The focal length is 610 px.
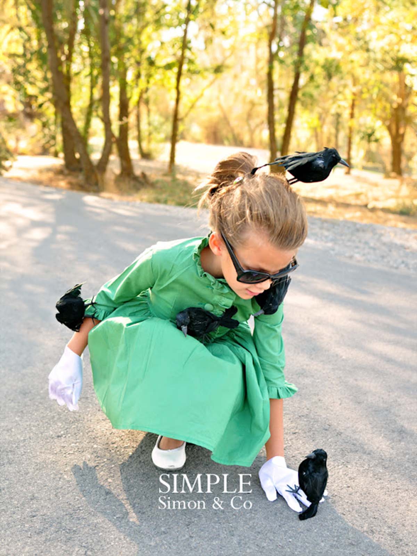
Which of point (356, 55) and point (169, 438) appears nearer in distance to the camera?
point (169, 438)

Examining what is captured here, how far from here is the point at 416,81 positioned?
29.4 feet

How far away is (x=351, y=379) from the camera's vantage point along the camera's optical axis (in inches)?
116

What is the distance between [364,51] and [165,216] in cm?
868

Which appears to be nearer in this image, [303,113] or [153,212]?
[153,212]

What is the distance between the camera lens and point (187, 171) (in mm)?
14539

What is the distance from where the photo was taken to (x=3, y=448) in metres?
2.14

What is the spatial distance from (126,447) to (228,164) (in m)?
1.08

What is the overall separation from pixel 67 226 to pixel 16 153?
10.3 m

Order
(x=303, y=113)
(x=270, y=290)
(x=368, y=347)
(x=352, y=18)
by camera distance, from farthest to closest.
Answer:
1. (x=303, y=113)
2. (x=352, y=18)
3. (x=368, y=347)
4. (x=270, y=290)

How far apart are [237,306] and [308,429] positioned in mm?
640

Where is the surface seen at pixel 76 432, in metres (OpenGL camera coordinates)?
(-0.50, -0.58, -2.30)

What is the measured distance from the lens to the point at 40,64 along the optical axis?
11.4 metres

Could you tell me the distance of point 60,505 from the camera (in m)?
1.87

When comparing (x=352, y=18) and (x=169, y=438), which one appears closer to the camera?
(x=169, y=438)

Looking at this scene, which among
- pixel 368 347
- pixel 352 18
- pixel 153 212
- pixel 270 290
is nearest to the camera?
pixel 270 290

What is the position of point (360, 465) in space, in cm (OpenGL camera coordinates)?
(55, -68, -222)

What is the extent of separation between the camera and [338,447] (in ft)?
7.62

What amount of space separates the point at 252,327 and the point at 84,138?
32.5 ft

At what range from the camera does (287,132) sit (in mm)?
11492

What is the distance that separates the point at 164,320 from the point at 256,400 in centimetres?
40

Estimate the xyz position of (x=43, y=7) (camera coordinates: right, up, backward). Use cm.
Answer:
(-247, 405, -913)

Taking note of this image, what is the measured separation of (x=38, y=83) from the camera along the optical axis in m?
14.3
